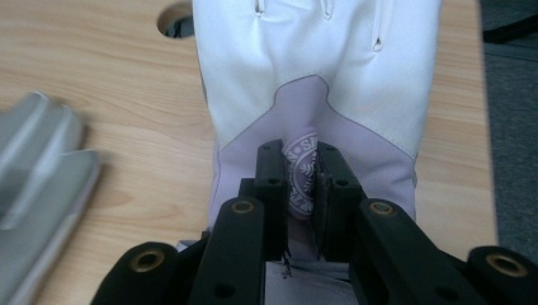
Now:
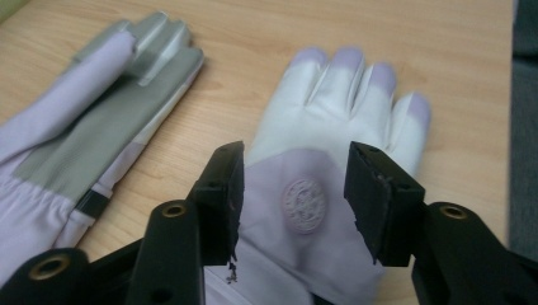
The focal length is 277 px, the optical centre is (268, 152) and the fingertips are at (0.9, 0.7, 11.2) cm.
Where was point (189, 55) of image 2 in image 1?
[77, 166]
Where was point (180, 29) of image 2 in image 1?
[66, 119]
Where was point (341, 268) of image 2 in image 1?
out of view
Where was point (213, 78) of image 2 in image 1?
[119, 184]
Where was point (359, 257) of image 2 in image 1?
out of view
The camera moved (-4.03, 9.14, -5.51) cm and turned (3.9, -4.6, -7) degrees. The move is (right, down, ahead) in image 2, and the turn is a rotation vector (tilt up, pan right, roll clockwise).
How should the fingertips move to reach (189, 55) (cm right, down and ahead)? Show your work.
Same point in image 1: (77, 166)
Lens distortion: small
Corrected for the turn = (77, 166) rotated by (-3.9, 4.6, 7) degrees = (106, 163)
Disparity in y = 163 − 55 = 108 px
Pixels from centre = 163 − 152 = 11 px
Depth = (focal length × move down − pixels from centre × move ahead) / disparity = (277 × 9.14 − 11 × (-5.51)) / 108 = (2531.78 − (-60.61)) / 108 = 2592.39 / 108 = 24.0 cm
Right of the camera = (x − centre x) × depth / focal length = (189 − 268) × 24.0 / 277 = -6.8 cm
Down from the camera = (y − centre y) × depth / focal length = (55 − 152) × 24.0 / 277 = -8.4 cm
From the fingertips = (right, down, depth) − fingertips = (-6.8, -8.4, 24.0) − (0.9, 0.7, 11.2) = (-7.7, -9.1, 12.8) cm
Would the fingertips close on that exact spot? no
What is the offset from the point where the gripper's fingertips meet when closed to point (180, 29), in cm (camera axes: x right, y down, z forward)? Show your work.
Same point in image 1: (66, 119)
Lens distortion: small
Corrected for the turn = (66, 119) rotated by (-3.9, 4.6, 7) degrees = (104, 118)
Disparity in y = 118 − 29 = 89 px
Pixels from centre = 118 − 152 = -34 px
Depth = (focal length × move down − pixels from centre × move ahead) / disparity = (277 × 9.14 − (-34) × (-5.51)) / 89 = (2531.78 − 187.34) / 89 = 2344.44 / 89 = 26.3 cm
Right of the camera = (x − centre x) × depth / focal length = (180 − 268) × 26.3 / 277 = -8.4 cm
Down from the camera = (y − centre y) × depth / focal length = (29 − 152) × 26.3 / 277 = -11.7 cm
From the fingertips = (right, down, depth) − fingertips = (-8.4, -11.7, 26.3) − (0.9, 0.7, 11.2) = (-9.3, -12.4, 15.1) cm
Would the fingertips close on that exact spot? no
